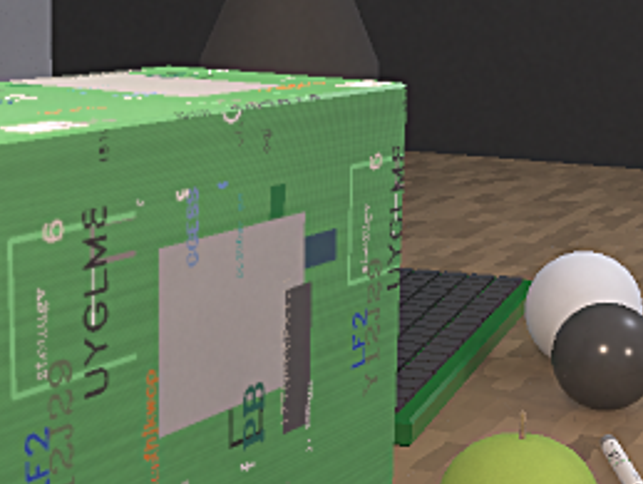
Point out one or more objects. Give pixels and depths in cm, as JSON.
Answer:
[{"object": "ball", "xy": [607, 356], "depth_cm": 82.6}]

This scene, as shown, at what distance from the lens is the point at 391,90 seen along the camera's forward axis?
336 millimetres

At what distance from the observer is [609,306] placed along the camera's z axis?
84.4 centimetres

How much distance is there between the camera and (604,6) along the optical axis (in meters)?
1.781

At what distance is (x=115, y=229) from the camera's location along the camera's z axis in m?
0.261

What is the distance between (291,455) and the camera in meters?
0.317
